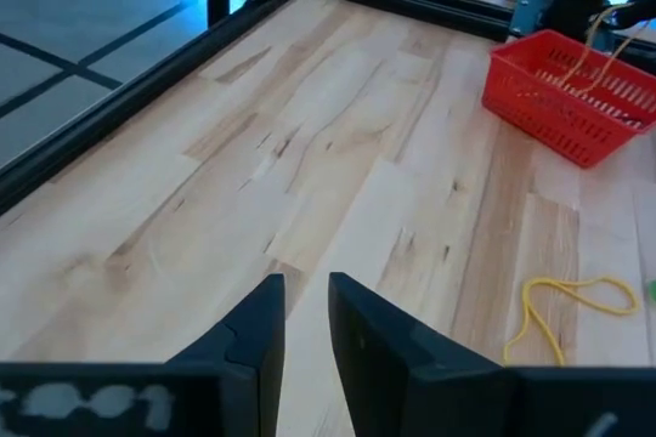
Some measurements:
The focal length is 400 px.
Question: Compared with the jaws, is the small red square plastic bin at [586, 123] on the left or the right?
Answer: right

Question: How much up-down offset separates the small red square plastic bin from the TCP's approach line in the tool frame? Round it.
Answer: 2 cm up

Question: what's the forward distance to the small red square plastic bin from the fingertips along the gripper's pointing direction
Round it.
Answer: approximately 26 cm

